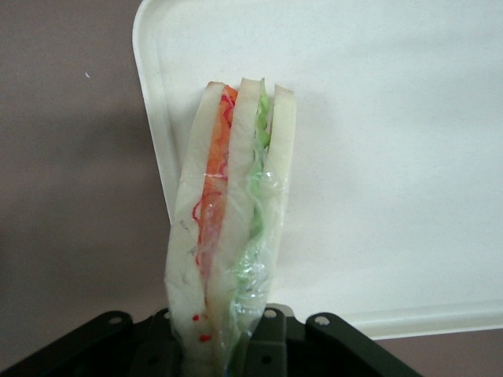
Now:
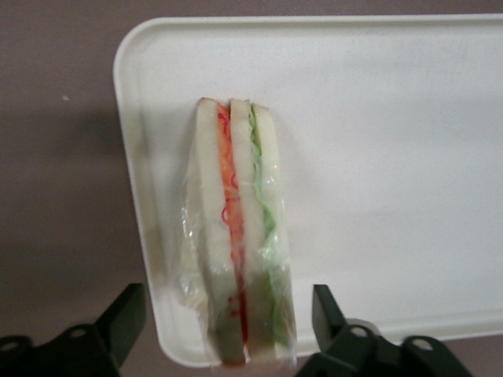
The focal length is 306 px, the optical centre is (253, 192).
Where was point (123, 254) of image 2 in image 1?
[153, 238]
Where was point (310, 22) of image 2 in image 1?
out of view
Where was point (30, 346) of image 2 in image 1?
on the gripper
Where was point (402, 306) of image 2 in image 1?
[456, 290]
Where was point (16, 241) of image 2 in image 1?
[50, 227]
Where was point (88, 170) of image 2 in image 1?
[113, 151]
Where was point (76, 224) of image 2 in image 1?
[105, 208]
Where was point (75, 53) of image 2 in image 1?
[93, 28]
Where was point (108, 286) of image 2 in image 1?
[140, 271]
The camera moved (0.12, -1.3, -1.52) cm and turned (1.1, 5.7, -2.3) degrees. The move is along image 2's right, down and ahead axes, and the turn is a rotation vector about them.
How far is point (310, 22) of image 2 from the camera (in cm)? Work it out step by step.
Match in image 1: out of view, so can't triangulate
Estimated depth ~ 19.1 cm
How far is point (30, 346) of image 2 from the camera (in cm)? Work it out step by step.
Match in image 1: it moves with the camera, so can't triangulate
Estimated depth ~ 10.1 cm
